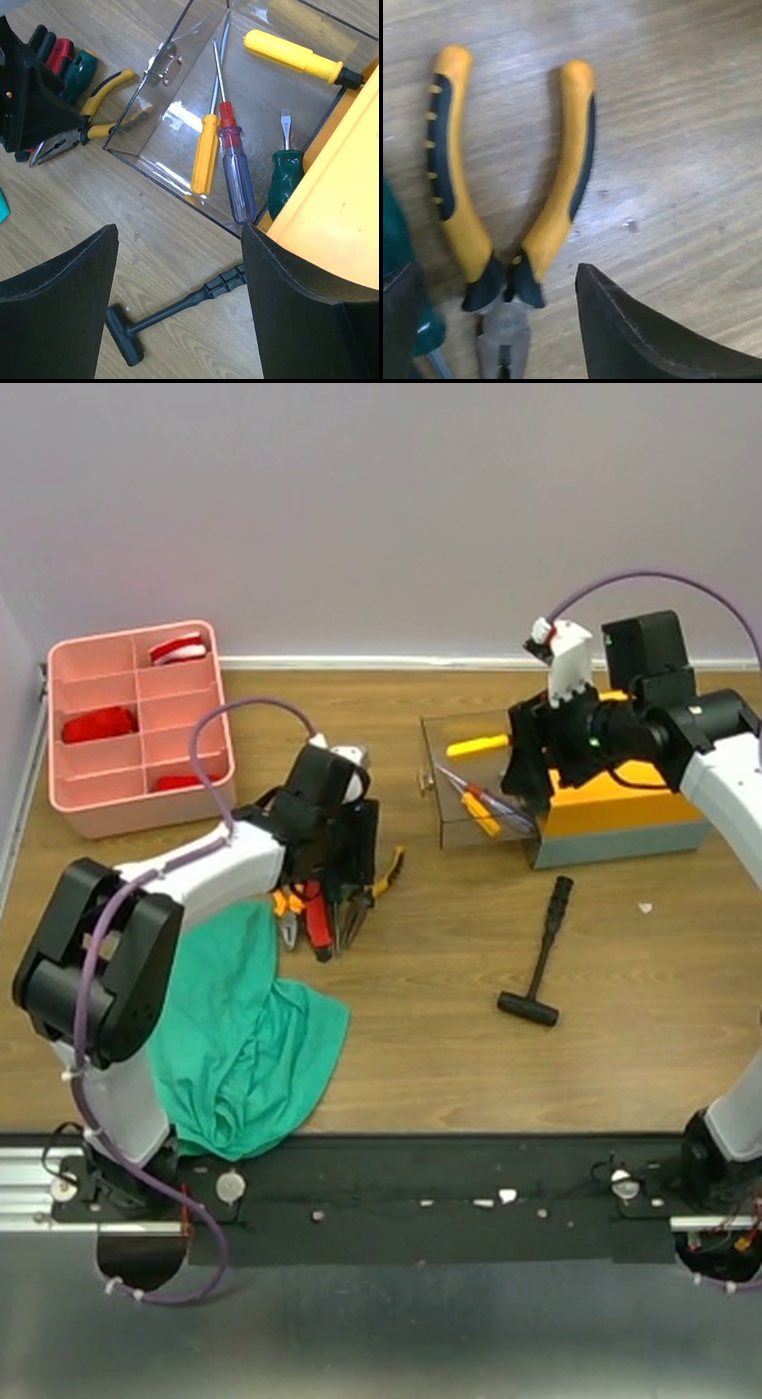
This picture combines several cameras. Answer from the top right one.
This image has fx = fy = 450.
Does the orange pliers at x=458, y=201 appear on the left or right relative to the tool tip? Left.
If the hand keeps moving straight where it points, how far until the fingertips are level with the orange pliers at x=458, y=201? 25 millimeters.
